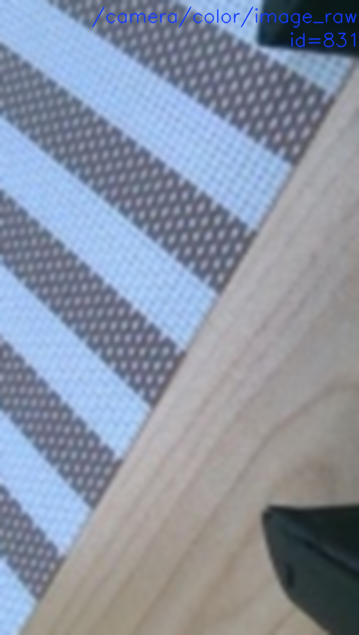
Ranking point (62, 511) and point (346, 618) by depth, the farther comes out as point (62, 511).
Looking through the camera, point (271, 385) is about 119 millimeters away.
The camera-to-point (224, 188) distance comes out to 125 millimeters.
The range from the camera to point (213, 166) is 126 millimeters.
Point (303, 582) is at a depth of 82 millimeters.
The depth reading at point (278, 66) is 120 millimeters.
